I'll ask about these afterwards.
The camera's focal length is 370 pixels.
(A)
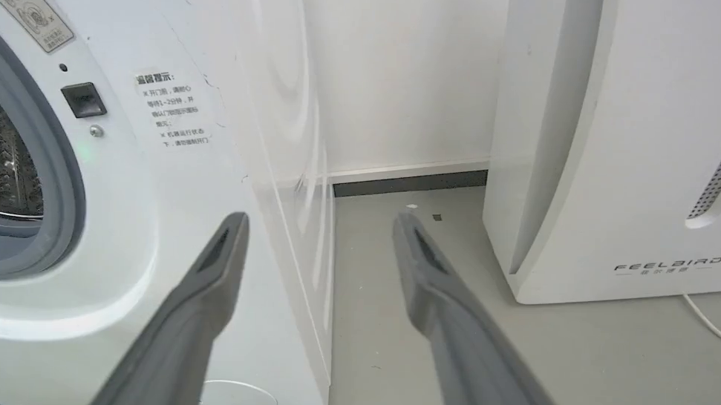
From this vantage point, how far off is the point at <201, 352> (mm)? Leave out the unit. 70
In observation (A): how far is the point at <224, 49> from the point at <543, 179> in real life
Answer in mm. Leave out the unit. 432
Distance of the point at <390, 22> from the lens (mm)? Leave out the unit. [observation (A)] 663
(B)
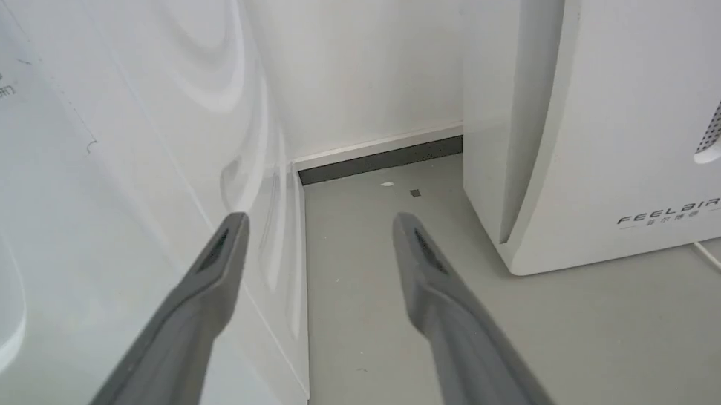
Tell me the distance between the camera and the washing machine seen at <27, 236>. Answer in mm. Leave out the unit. 173
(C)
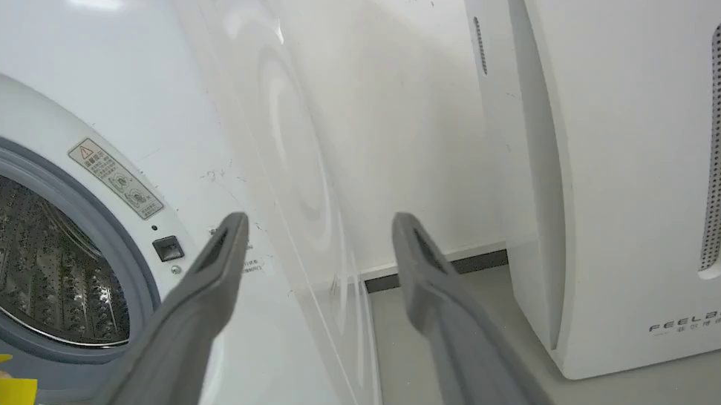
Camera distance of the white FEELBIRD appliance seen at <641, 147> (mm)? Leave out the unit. 436
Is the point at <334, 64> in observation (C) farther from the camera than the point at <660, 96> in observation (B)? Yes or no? Yes
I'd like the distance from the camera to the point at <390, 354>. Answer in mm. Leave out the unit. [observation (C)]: 762
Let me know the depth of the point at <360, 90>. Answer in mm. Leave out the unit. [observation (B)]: 690
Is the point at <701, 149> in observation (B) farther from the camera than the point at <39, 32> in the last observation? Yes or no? Yes
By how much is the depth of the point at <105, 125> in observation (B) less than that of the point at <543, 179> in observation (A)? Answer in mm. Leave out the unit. 344
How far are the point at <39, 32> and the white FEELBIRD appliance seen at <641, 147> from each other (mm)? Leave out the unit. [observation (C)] 572
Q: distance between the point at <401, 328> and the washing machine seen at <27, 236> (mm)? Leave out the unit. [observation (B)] 454
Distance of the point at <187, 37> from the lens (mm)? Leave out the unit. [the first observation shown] 182
